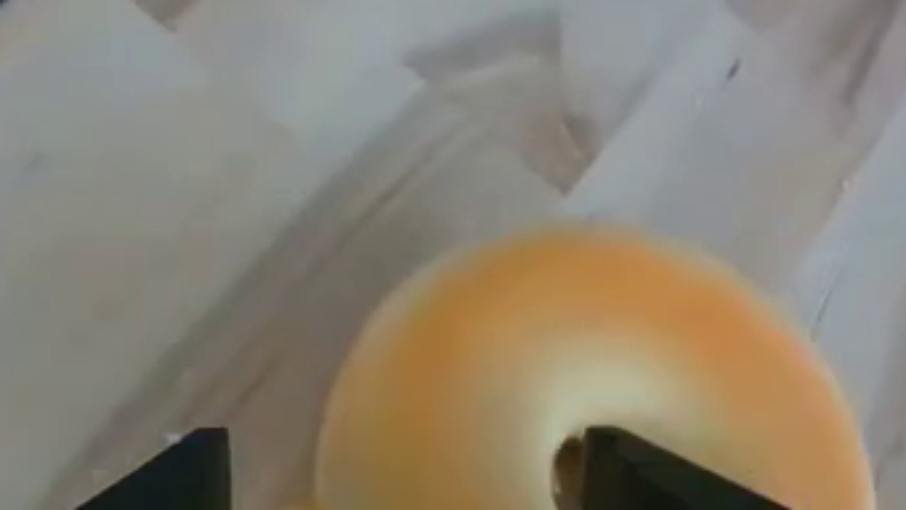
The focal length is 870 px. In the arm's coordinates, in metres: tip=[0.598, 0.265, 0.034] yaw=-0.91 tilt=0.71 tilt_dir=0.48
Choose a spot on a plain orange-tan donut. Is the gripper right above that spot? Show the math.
Plain orange-tan donut: pixel (575, 330)
Going straight down, the gripper lands at: (421, 476)
Offset right in the picture ≈ 0.022 m
Offset up in the picture ≈ 0.021 m
Picture right, in the arm's axes = (cos(yaw), sin(yaw)) = (cos(-0.91), sin(-0.91)) = (0.614, -0.790)
Picture up, in the arm's axes = (-sin(yaw), cos(yaw)) = (0.790, 0.614)
Move = offset right · picture right + offset up · picture up = 0.022 · (0.614, -0.790) + 0.021 · (0.790, 0.614) = (0.030, -0.004) m
New position = tip + move = (0.598, 0.265) + (0.030, -0.004) = (0.628, 0.261) m
Length of the move = √(0.030² + (-0.004)²) = 0.030 m
Lined up (within 0.02 m)? 0.030 ≥ 0.02, so no
